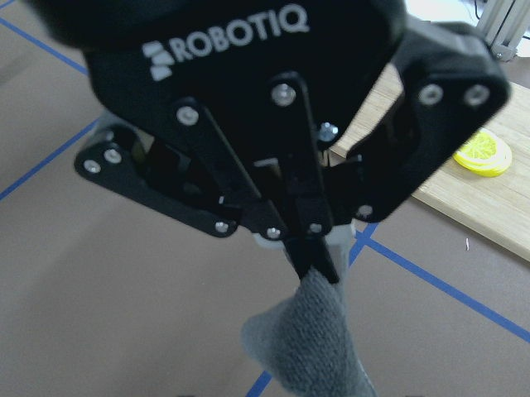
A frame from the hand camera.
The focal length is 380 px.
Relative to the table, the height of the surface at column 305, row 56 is 32.9 centimetres.
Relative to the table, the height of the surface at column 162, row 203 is 27.6 centimetres.
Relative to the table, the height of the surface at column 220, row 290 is 0.0 centimetres.
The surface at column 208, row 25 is 33.8 centimetres above the table.
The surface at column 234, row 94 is 32.0 centimetres above the table.
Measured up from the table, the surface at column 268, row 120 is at 31.0 centimetres.
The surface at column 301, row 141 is 30.2 centimetres above the table.
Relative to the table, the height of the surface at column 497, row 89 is 31.9 centimetres.
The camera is 39.0 centimetres above the table.
